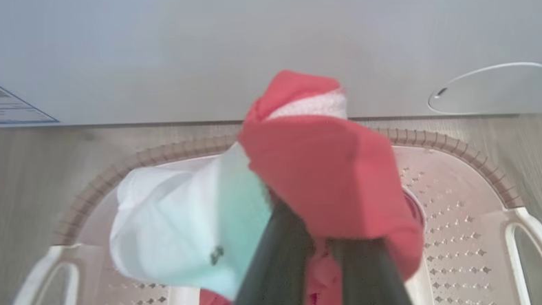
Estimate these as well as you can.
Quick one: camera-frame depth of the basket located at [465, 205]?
23.4 centimeters
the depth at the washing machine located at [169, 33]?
21.2 centimeters
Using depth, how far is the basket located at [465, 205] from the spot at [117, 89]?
28.0 centimeters
